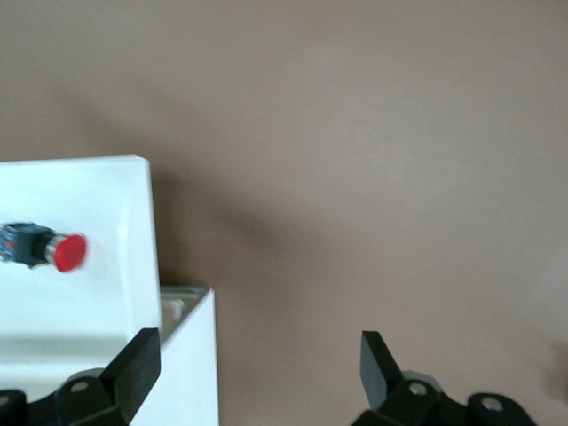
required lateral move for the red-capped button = Left
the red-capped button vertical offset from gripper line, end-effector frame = 0.002 metres up
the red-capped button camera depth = 0.336 metres
